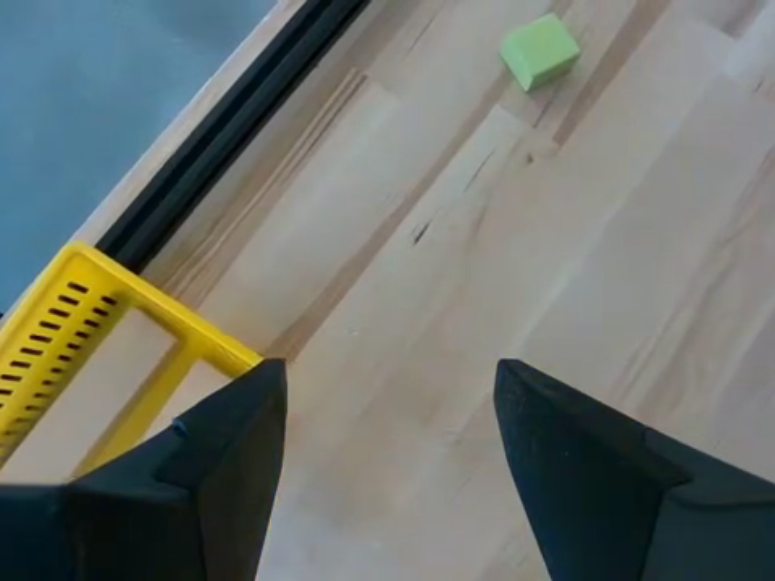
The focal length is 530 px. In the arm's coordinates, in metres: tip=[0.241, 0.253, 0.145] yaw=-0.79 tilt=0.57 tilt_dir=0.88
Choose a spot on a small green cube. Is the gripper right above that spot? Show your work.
Small green cube: pixel (540, 50)
Where the gripper would land: (394, 402)
Offset right in the image ~ 0.084 m
Offset up in the image ~ 0.187 m
Image right, in the arm's axes = (cos(yaw), sin(yaw)) = (cos(-0.79), sin(-0.79)) = (0.704, -0.710)
Image up, in the arm's axes = (-sin(yaw), cos(yaw)) = (0.710, 0.704)
Move = offset right * image right + offset up * image up = 0.084 * (0.704, -0.710) + 0.187 * (0.710, 0.704) = (0.192, 0.072) m
Goal = tip + move = (0.241, 0.253) + (0.192, 0.072) = (0.433, 0.325) m
Length of the move = sqrt(0.192**2 + 0.072**2) = 0.205 m
Lined up (within 0.02 m)? 0.205 >= 0.02, so no
